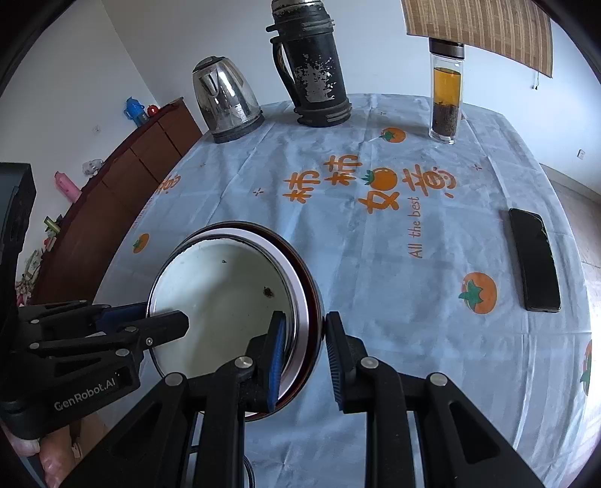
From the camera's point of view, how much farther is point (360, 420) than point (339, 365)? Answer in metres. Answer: about 0.102 metres
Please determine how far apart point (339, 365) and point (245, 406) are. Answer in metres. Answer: about 0.037 metres
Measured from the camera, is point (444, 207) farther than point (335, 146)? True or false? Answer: false
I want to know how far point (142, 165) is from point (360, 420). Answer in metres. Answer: about 2.303 metres
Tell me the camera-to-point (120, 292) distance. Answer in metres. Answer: about 0.361 metres
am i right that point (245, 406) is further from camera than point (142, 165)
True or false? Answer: false
